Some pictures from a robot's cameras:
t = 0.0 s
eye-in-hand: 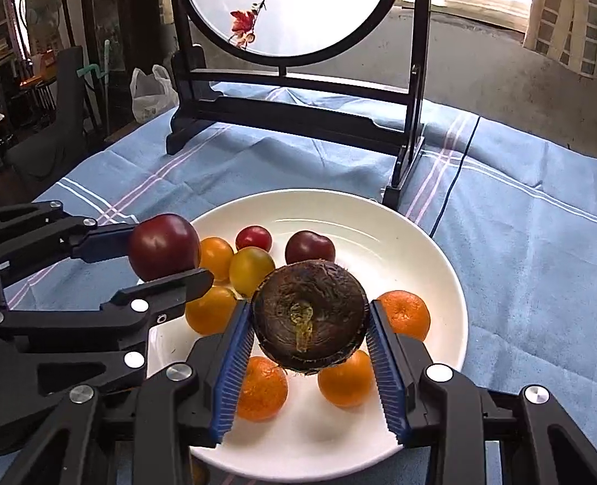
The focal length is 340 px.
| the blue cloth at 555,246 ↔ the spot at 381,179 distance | 22 centimeters |
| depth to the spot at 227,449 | 18 centimeters |
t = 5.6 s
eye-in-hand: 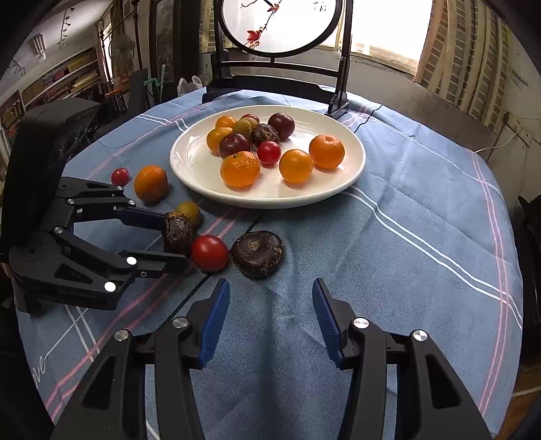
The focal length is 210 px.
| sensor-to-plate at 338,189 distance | 19 centimeters |
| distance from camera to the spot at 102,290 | 8 centimeters |
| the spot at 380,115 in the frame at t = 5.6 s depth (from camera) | 42 centimeters |
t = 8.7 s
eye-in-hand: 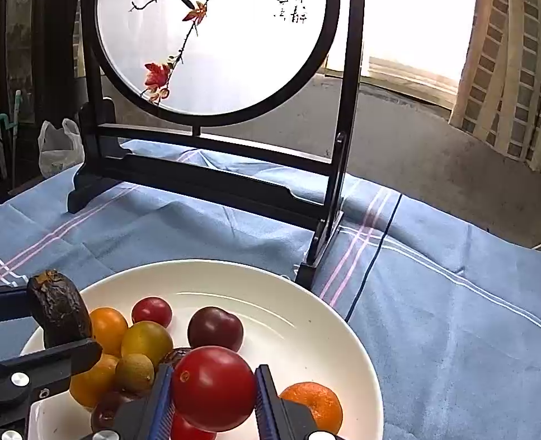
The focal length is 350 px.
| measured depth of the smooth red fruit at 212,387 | 10 centimeters |
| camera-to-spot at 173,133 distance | 41 centimeters |
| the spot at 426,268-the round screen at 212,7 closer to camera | the round screen at 212,7 |
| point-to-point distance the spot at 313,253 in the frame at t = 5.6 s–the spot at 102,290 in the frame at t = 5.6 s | 16 centimeters |
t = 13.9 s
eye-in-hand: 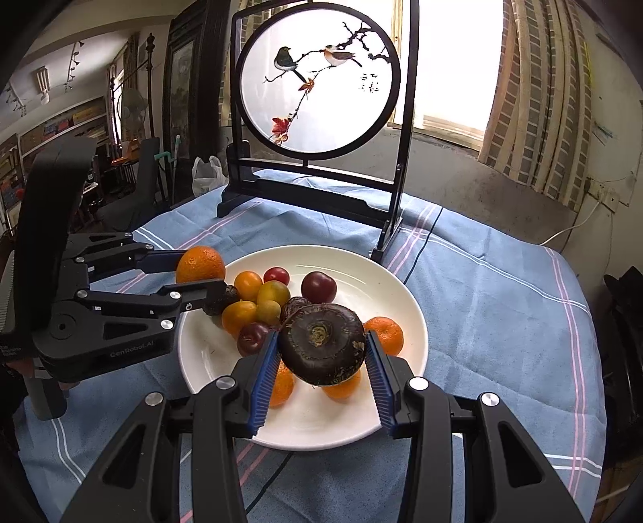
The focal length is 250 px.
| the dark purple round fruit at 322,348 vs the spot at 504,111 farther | the spot at 504,111 |
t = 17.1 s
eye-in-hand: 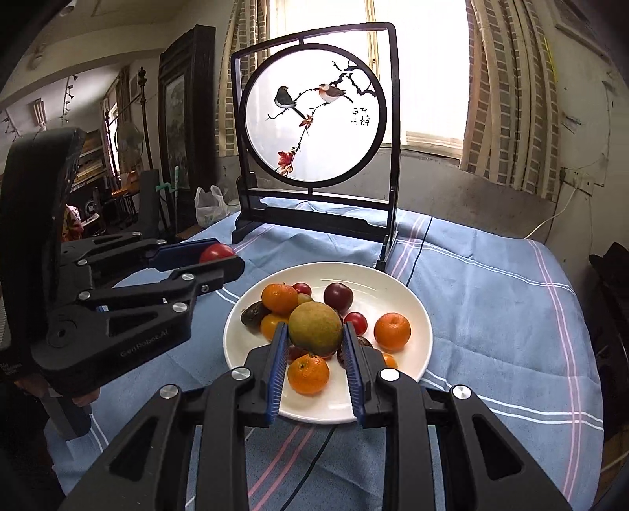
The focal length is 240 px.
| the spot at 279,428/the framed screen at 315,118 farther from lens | the framed screen at 315,118 |
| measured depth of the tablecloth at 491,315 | 31 centimeters |
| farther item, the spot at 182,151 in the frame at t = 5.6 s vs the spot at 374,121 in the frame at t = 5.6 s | the spot at 374,121 in the frame at t = 5.6 s |
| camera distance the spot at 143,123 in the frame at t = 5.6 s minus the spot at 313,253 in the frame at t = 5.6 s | 20 centimeters |
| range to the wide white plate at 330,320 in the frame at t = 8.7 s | 26 centimeters |
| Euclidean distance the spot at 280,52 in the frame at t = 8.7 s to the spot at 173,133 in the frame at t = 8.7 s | 17 centimeters |
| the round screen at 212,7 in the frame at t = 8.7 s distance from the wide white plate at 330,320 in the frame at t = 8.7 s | 33 centimeters |
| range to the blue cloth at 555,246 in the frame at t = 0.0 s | 29 centimeters |
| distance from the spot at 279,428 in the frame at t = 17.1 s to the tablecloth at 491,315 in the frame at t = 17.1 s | 35 centimeters |
